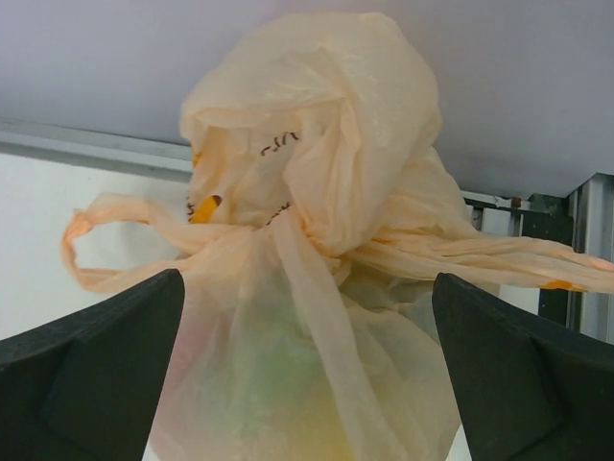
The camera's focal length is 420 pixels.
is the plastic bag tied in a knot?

Yes, it's knotted near the top.

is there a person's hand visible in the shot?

No, there's no hand in view.

How far is point x=106, y=434 to the peach plastic bag at x=324, y=143 in mm?

141

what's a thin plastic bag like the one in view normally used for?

Carrying or holding items

If I drew a straight line from the metal rail at x=28, y=131 to point x=155, y=373, how long would it be in mm?

334

